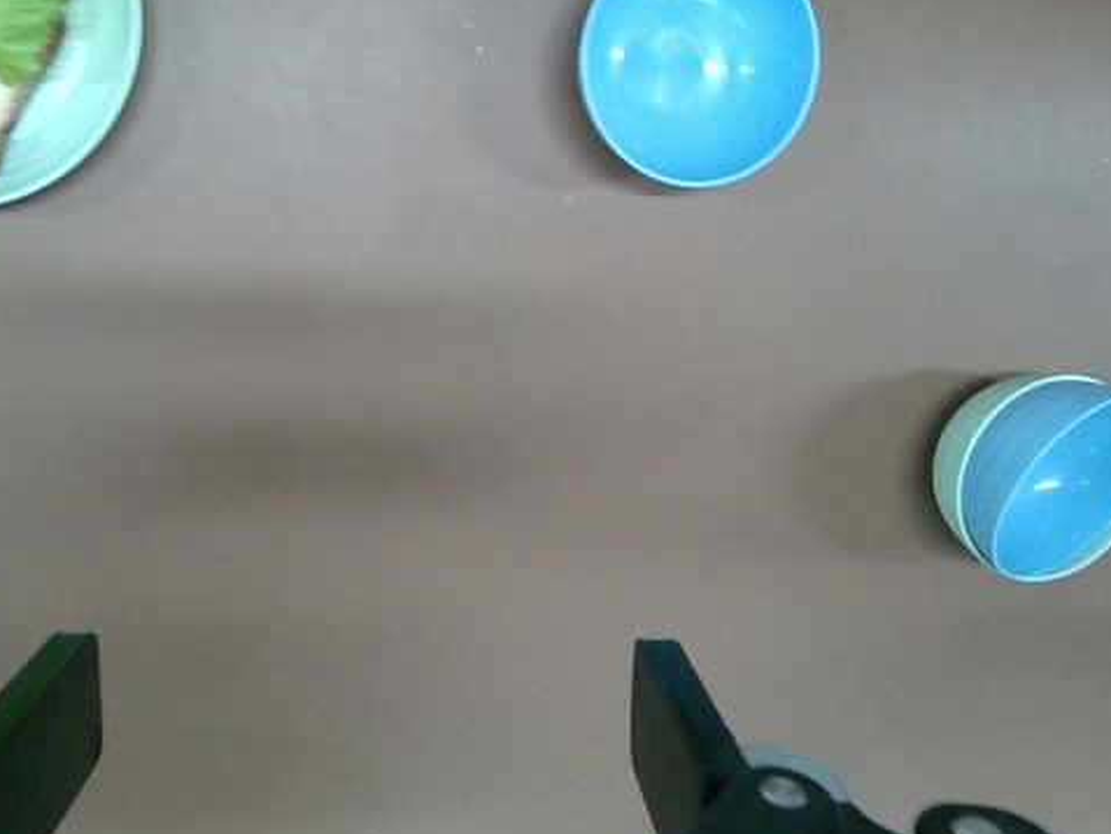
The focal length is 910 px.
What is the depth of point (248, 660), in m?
0.547
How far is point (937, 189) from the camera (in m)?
0.567
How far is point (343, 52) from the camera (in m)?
0.499
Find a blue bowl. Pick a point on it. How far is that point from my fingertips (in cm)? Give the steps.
Where the fingertips would meet: pixel (369, 658), depth ≈ 16.4 cm
Blue bowl: pixel (702, 52), depth ≈ 52.4 cm
Ahead = object depth − fingertip depth = 52.4 − 16.4 = 36.0 cm
Right of the fingertips ≈ 17.1 cm
Down from the fingertips ≈ -21.7 cm
Distance = √(ahead² + right² + down²) = √(36.0² + 17.1² + (-21.7)²) = 45.4 cm
